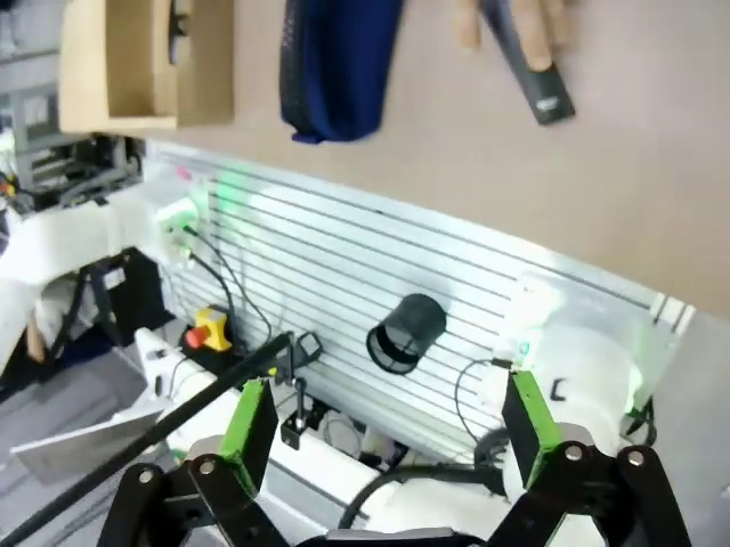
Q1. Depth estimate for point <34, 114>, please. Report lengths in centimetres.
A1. 216.1 centimetres.

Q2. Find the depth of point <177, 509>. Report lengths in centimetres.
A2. 8.7 centimetres.

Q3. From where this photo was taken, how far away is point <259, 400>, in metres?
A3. 0.124 metres.

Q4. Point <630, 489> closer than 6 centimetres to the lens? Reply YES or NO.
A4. NO.

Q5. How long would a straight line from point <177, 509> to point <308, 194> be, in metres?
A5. 0.596 metres.

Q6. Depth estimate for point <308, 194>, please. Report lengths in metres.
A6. 0.647 metres.

